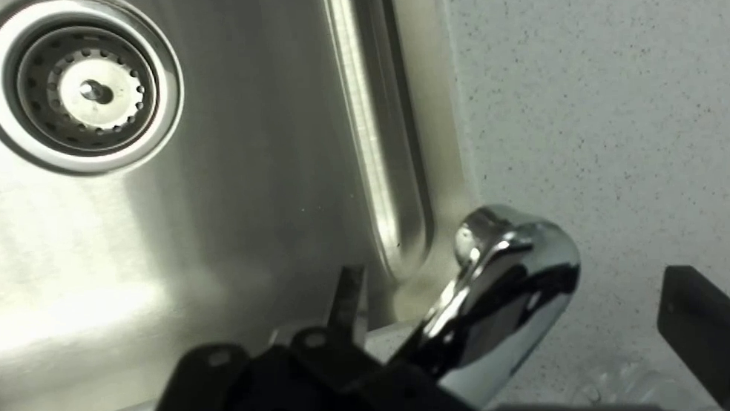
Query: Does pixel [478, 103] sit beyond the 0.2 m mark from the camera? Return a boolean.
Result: true
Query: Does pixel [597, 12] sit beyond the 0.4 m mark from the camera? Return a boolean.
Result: false
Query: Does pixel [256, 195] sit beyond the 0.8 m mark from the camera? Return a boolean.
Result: false
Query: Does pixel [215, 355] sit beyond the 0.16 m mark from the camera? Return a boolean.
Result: false
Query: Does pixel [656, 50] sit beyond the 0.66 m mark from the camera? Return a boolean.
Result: false
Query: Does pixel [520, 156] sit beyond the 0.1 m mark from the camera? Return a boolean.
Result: true
